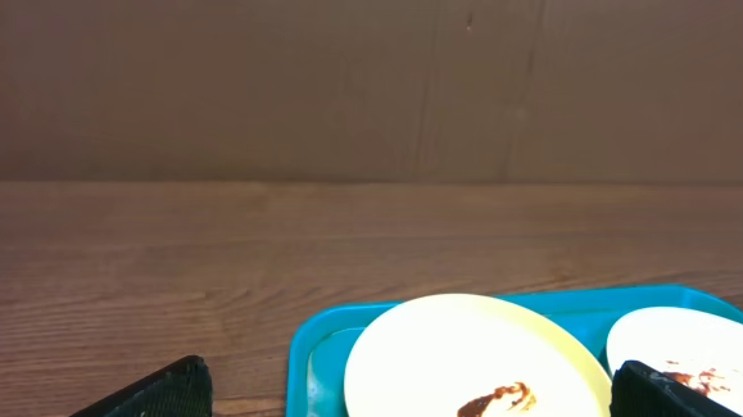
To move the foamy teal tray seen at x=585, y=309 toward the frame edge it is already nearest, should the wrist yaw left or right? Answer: left
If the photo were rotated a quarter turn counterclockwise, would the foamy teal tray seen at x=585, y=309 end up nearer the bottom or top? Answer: top
